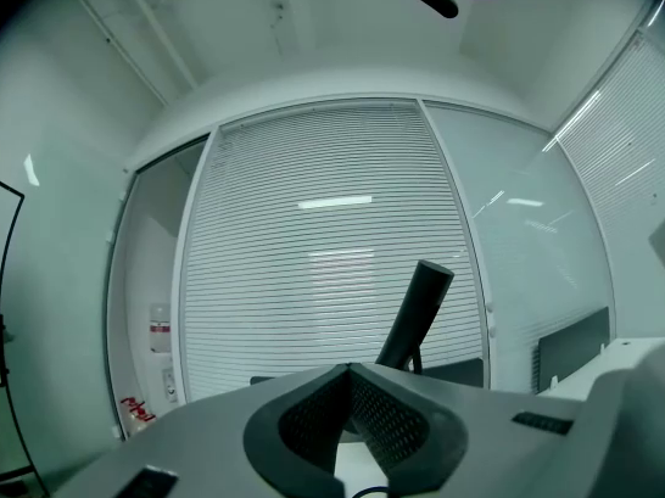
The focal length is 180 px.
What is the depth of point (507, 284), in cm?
58.9
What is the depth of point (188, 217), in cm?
69.2
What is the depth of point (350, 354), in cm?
57.6
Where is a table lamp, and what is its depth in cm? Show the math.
Pixel: (415, 312)
Endpoints: (398, 310), (433, 322)
Size in the image = sqrt((433 - 398)^2 + (322 - 310)^2) = 37 px
True size ≈ 4.6 cm
Distance = focal length * true size / size in the image = 180 * 4.6 / 37 = 22.4 cm
